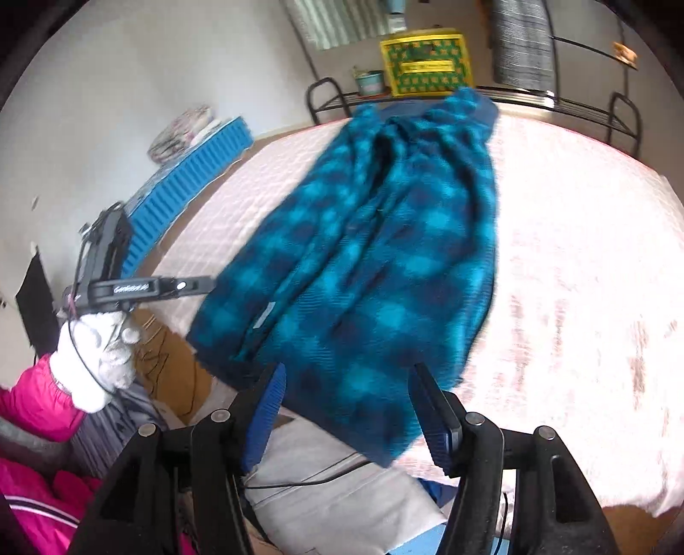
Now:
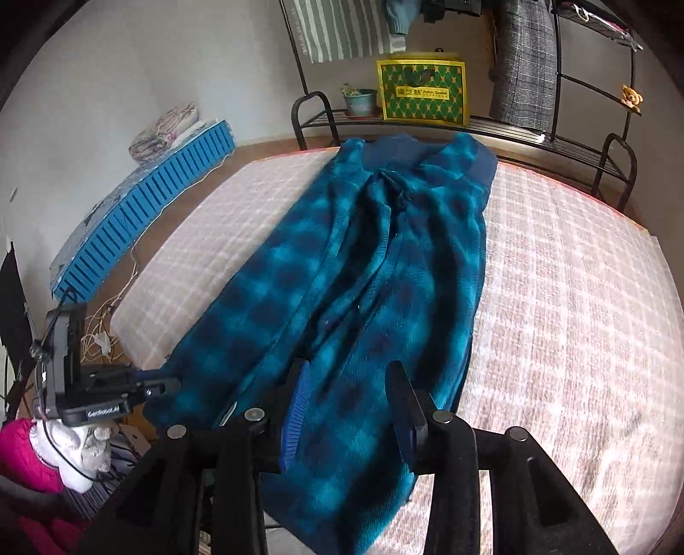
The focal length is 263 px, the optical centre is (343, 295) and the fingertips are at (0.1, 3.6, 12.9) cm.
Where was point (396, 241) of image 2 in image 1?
[411, 163]
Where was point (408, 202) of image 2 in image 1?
[418, 138]
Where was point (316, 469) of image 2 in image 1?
[342, 350]
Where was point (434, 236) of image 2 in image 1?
[444, 157]
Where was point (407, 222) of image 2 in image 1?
[418, 150]
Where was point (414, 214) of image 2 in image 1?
[425, 144]
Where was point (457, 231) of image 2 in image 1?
[465, 154]
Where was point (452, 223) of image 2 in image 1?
[460, 148]
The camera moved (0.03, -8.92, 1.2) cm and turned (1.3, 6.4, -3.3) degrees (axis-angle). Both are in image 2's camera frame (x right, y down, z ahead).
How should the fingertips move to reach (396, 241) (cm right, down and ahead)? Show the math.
In image 1: (411, 163)
Lens distortion: too large to triangulate
Depth ≈ 28.3 cm
Right of the camera ≈ 5.9 cm
Down from the camera ≈ -6.0 cm
From the fingertips = (right, down, depth) − fingertips = (5.9, -6.0, 28.3) − (0.1, 3.6, 12.9) = (5.8, -9.6, 15.4) cm
Is that point where the fingertips would close? no
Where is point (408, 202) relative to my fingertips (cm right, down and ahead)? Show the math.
In image 1: (418, 138)
Lens distortion: too large to triangulate
Depth ≈ 31.2 cm
Right of the camera ≈ 8.3 cm
Down from the camera ≈ -11.9 cm
From the fingertips = (right, down, depth) − fingertips = (8.3, -11.9, 31.2) − (0.1, 3.6, 12.9) = (8.2, -15.5, 18.3) cm
Is that point where the fingertips would close? no
